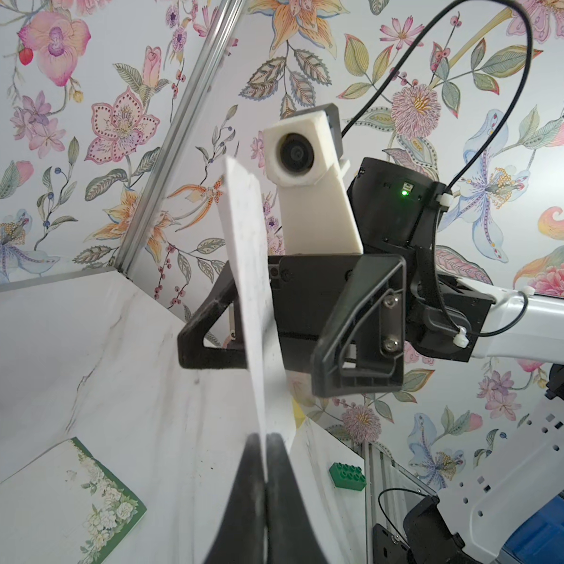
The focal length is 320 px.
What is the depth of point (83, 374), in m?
0.483
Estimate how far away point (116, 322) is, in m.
0.624
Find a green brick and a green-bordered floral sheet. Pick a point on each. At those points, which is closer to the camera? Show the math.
Green brick: pixel (348, 476), depth: about 57.3 cm
Green-bordered floral sheet: pixel (15, 504), depth: about 31.3 cm
Comparison: 31.3 < 57.3
Closer to the camera: green-bordered floral sheet
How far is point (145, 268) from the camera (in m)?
0.856
